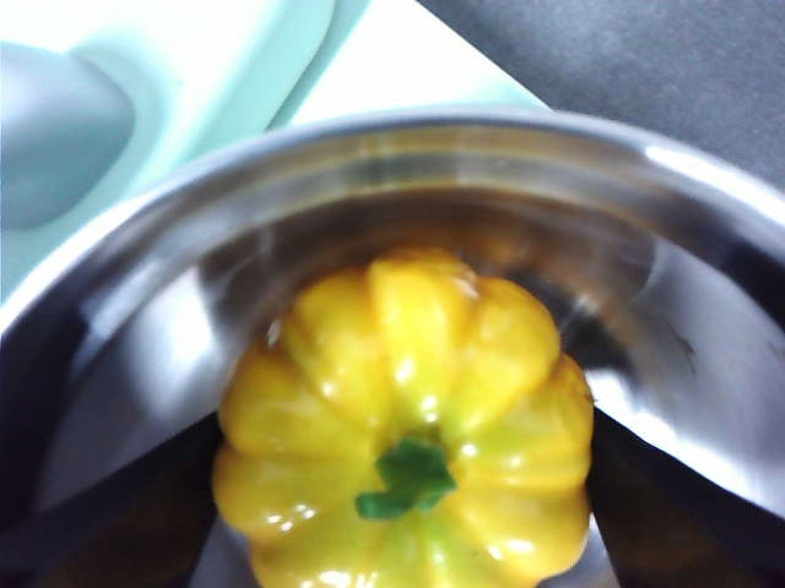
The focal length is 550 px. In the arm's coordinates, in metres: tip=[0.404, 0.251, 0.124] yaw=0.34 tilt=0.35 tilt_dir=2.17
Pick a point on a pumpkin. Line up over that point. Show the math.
Pumpkin: pixel (405, 417)
Spot straight below the gripper: (406, 424)
Error right in the picture ≈ 0.002 m
Error up in the picture ≈ 0.009 m
Picture right, in the arm's axes = (cos(yaw), sin(yaw)) = (cos(0.34), sin(0.34)) = (0.943, 0.333)
Picture up, in the arm's axes = (-sin(yaw), cos(yaw)) = (-0.333, 0.943)
Move = error right * picture right + error up * picture up = 0.002 * (0.943, 0.333) + 0.009 * (-0.333, 0.943) = (-0.001, 0.009) m
Goal = tip + move = (0.404, 0.251) + (-0.001, 0.009) = (0.403, 0.260) m
Distance to move = sqrt((-0.001)^2 + 0.009^2) = 0.009 m
Lined up to begin with (within 0.02 m)? 0.009 < 0.02, so yes
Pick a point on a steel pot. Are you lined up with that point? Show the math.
Steel pot: pixel (369, 161)
Spot straight below the gripper: (406, 424)
Error right in the picture ≈ -0.008 m
Error up in the picture ≈ 0.056 m
Picture right, in the arm's axes = (cos(yaw), sin(yaw)) = (cos(0.34), sin(0.34)) = (0.943, 0.333)
Picture up, in the arm's axes = (-sin(yaw), cos(yaw)) = (-0.333, 0.943)
Move = error right * picture right + error up * picture up = -0.008 * (0.943, 0.333) + 0.056 * (-0.333, 0.943) = (-0.026, 0.050) m
Goal = tip + move = (0.404, 0.251) + (-0.026, 0.050) = (0.378, 0.301) m
Distance to move = sqrt((-0.026)^2 + 0.050^2) = 0.056 m
Lined up (within 0.02 m)? 0.056 >= 0.02, so no
